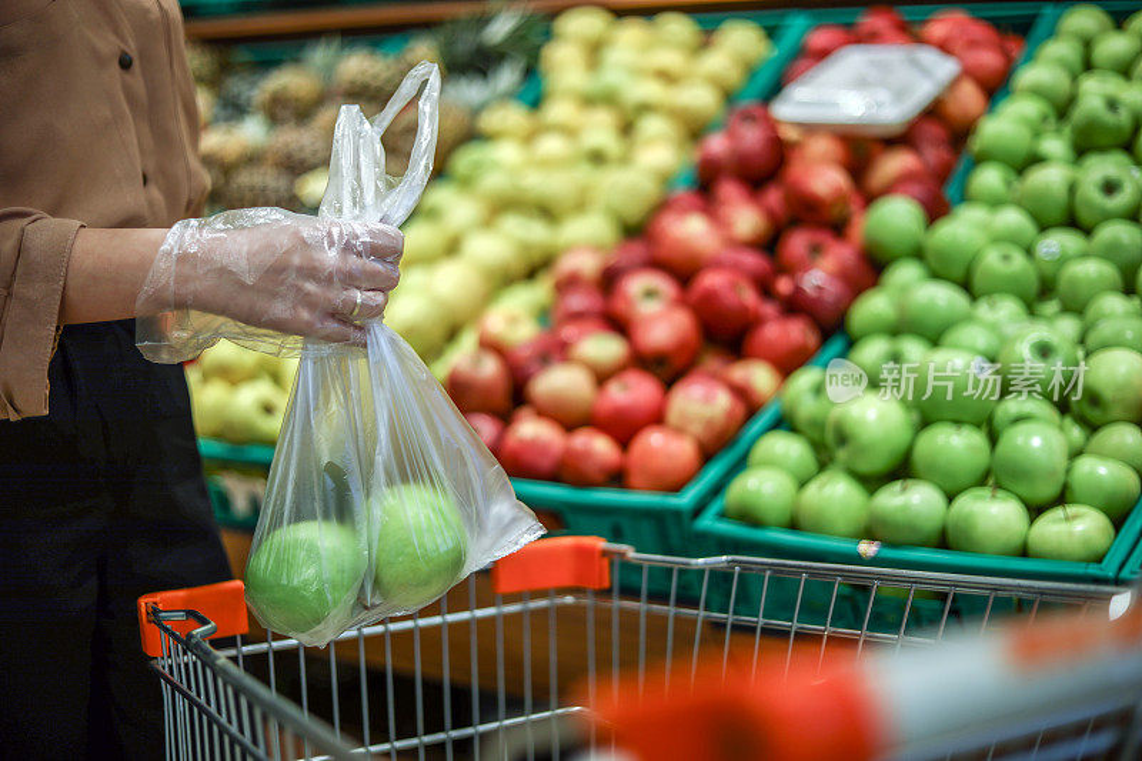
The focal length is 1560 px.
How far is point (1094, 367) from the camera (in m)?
1.254
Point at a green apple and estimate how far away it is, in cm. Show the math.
Position in the image: (416, 544)
Edge pixels: (411, 610), (421, 484)
Size in the image = √((421 − 411)² + (610 − 484)²) = 126 px
Actual size ≈ 8.2 cm
Distance from the camera = focal length × actual size ÷ size in the image = 1560 × 8.2 ÷ 126 = 101.5 cm
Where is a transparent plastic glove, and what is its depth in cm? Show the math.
Position in the image: (267, 280)
Edge pixels: (136, 303), (398, 260)
Size in the image = √((398 − 136)² + (303 − 260)²) = 266 px
Actual size ≈ 17.0 cm
Distance from the camera = focal length × actual size ÷ size in the image = 1560 × 17.0 ÷ 266 = 99.7 cm
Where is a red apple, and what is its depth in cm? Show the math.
Position in the image: (704, 411)
Edge pixels: (671, 387), (735, 433)
Size in the image = √((735 − 671)² + (433 − 387)²) = 79 px
Actual size ≈ 7.6 cm
Distance from the camera = focal length × actual size ÷ size in the image = 1560 × 7.6 ÷ 79 = 150.1 cm
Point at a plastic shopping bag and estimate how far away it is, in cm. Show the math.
Position in the image: (374, 444)
Edge pixels: (361, 624), (417, 67)
Size in the image = √((417 − 361)² + (624 − 67)²) = 560 px
Actual size ≈ 36.7 cm
Distance from the camera = focal length × actual size ÷ size in the image = 1560 × 36.7 ÷ 560 = 102.2 cm
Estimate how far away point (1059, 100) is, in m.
1.566
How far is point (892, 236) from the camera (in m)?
1.558
